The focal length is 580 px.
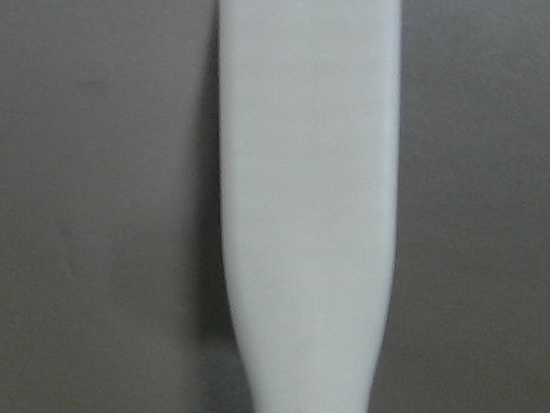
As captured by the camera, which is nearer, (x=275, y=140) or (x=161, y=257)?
(x=275, y=140)

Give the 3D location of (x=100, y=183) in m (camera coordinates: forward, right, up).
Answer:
(0.223, -0.067, 0.009)

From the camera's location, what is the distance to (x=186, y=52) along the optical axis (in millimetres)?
220

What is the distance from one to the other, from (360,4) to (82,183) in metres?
0.128

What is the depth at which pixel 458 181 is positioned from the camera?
0.708 feet

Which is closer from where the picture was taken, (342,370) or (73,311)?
(342,370)

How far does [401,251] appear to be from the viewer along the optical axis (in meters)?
0.217

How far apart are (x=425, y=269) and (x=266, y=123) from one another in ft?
0.319

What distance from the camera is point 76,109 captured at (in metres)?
0.223

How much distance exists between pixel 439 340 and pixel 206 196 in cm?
10.0

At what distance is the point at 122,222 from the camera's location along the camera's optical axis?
223 mm

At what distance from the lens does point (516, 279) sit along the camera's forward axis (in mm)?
216

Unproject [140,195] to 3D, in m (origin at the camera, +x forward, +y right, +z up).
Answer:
(0.222, -0.051, 0.004)

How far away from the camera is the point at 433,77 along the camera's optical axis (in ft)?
0.706

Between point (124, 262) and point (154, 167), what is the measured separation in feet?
0.125

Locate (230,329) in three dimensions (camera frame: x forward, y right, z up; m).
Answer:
(0.222, -0.017, -0.046)

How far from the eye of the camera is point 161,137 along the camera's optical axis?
22.1 cm

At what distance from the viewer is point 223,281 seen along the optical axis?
0.221 m

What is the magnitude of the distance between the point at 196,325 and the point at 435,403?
0.301 feet

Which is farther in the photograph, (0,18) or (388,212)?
(0,18)

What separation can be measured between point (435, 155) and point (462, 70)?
0.033m
